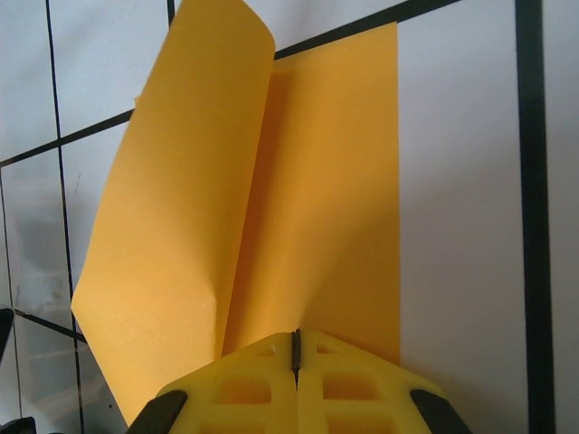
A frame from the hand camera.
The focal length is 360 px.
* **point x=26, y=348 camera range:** 0.234 meters.
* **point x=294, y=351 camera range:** 0.078 meters.
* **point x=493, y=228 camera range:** 0.067 meters.
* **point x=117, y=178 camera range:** 0.085 meters.
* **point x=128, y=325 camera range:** 0.097 meters.
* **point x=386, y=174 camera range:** 0.079 meters.
